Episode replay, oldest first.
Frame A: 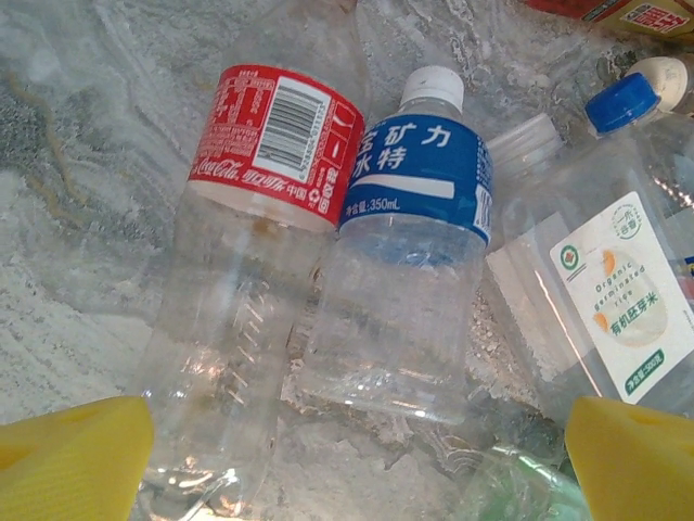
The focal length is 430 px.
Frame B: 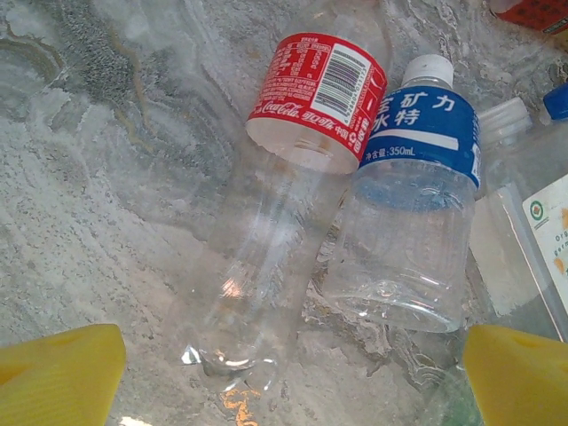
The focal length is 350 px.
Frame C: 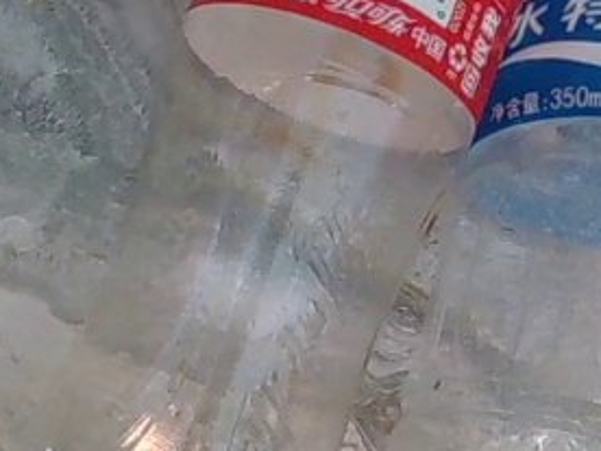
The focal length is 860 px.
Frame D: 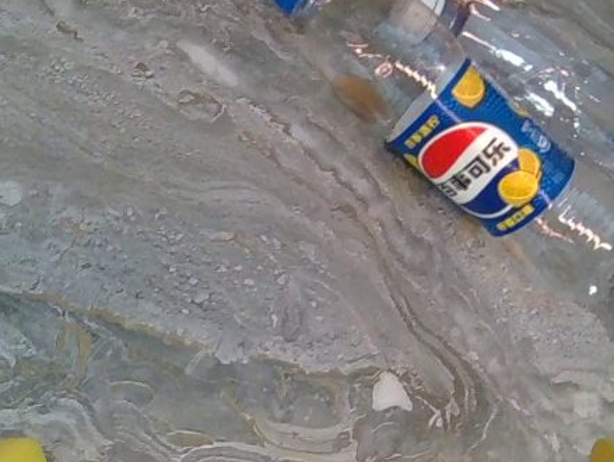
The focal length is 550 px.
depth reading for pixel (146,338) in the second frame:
18.7 centimeters
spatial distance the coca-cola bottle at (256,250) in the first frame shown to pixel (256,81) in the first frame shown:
8.1 centimeters
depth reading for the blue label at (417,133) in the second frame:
17.2 centimeters
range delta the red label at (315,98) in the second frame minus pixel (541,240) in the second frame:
-4.2 centimeters
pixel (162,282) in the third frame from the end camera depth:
19.1 centimeters
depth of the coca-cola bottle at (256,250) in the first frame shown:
20.6 centimeters
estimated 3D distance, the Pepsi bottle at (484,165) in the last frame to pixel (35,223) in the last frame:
19.5 centimeters
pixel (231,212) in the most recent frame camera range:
24.6 centimeters
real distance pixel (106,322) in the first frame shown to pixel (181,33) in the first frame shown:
13.8 centimeters
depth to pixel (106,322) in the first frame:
18.8 centimeters
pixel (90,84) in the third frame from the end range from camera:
18.6 centimeters
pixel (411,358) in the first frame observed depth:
15.0 centimeters
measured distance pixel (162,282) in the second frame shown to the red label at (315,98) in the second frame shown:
12.6 centimeters
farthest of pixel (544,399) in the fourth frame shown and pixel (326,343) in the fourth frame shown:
Pixel (544,399) in the fourth frame shown
